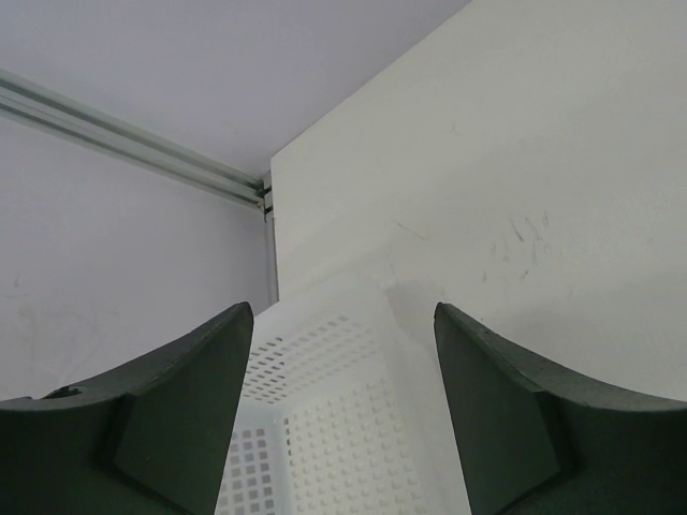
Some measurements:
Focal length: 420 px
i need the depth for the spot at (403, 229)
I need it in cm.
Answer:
37 centimeters
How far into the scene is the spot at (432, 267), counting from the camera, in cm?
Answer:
34 centimeters
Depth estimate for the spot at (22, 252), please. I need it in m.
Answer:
0.36 meters
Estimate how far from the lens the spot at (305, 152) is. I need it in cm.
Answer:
49 centimeters
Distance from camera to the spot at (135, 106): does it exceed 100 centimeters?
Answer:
nope
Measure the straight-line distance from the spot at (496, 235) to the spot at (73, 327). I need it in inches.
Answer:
14 inches
